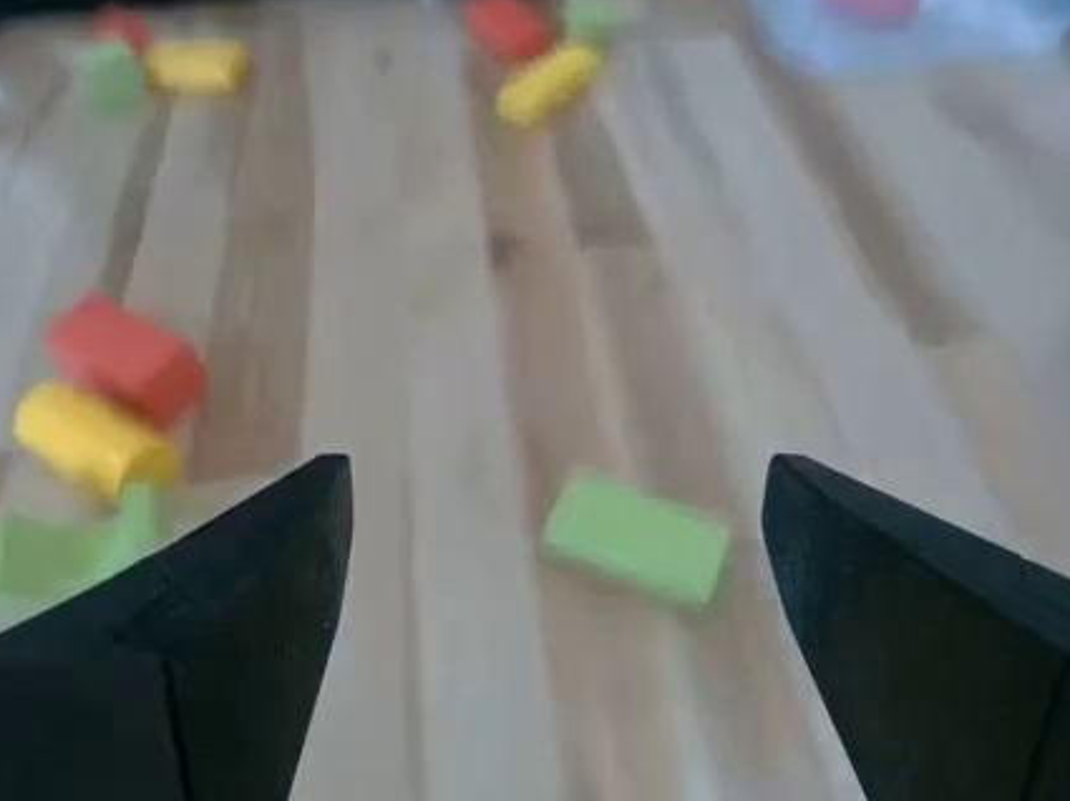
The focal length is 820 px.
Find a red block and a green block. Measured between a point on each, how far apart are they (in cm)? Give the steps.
Red block: pixel (114, 351), depth ≈ 33.5 cm
Green block: pixel (623, 532), depth ≈ 28.9 cm
Difference across the image ≈ 21.2 cm
Depth difference = 33.5 - 28.9 = 4.6 cm
Distance = √(difference across the image² + depth difference²) = √(21.2² + 4.6²) = 21.7 cm
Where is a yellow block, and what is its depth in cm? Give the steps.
Location: (104, 449)
Edge pixels: (76, 480), (117, 408)
Size in the image = √((117 - 76)² + (480 - 408)²) = 83 px
True size ≈ 3.1 cm
Distance = focal length · true size / size in the image = 820 · 3.1 / 83 = 30.6 cm
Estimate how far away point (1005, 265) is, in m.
0.384
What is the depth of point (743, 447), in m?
0.327
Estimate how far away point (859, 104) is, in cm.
47.3
